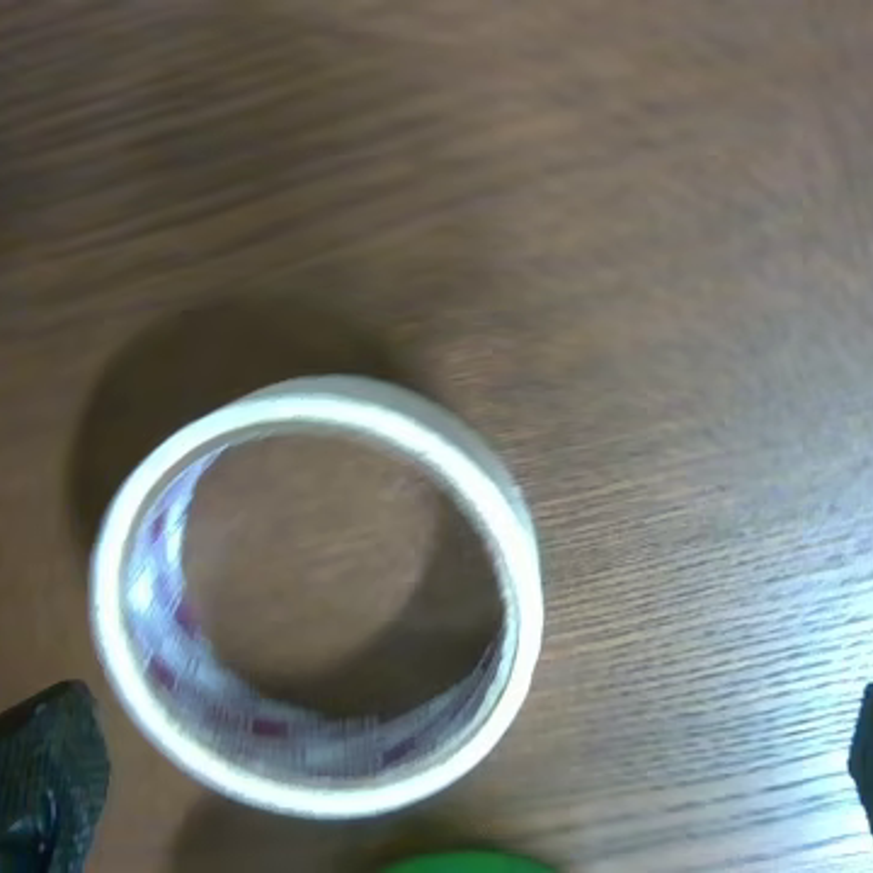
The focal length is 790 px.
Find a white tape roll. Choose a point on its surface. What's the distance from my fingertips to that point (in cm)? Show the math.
Where the fingertips would meet: pixel (483, 722), depth ≈ 9.5 cm
White tape roll: pixel (294, 762), depth ≈ 17.5 cm
Forward = object depth - fingertip depth = 17.5 - 9.5 = 8.0 cm
Right of the fingertips ≈ -4.2 cm
Down from the fingertips ≈ 3.9 cm
Straight-line distance = sqrt(forward^2 + right^2 + down^2) = sqrt(8.0^2 + (-4.2)^2 + 3.9^2) = 9.8 cm
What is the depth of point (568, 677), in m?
0.19
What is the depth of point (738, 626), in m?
0.18
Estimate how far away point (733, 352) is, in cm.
16.7
